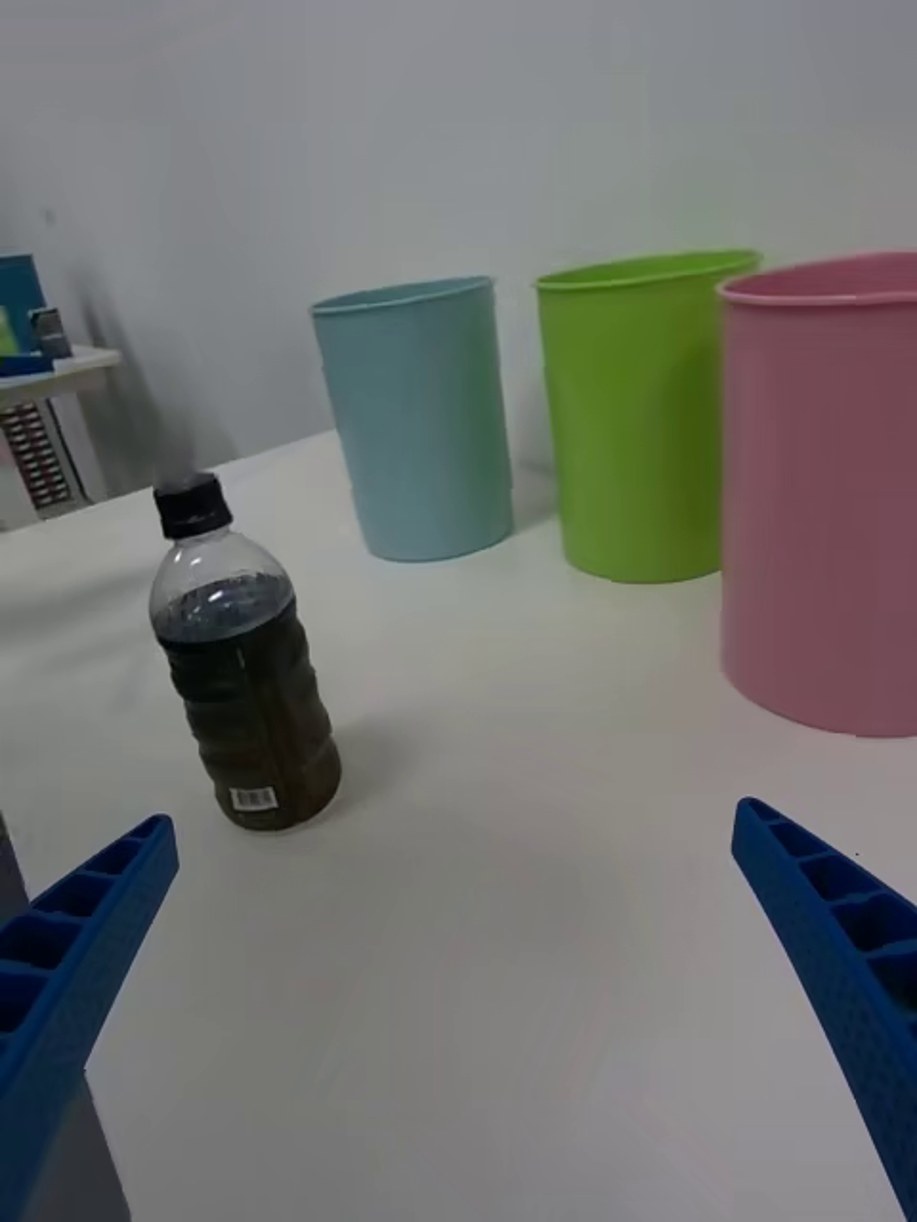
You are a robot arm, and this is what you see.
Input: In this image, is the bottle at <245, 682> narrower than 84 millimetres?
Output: yes
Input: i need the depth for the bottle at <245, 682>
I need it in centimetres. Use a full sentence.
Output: From the lens, the bottle at <245, 682> is about 35.0 centimetres away.
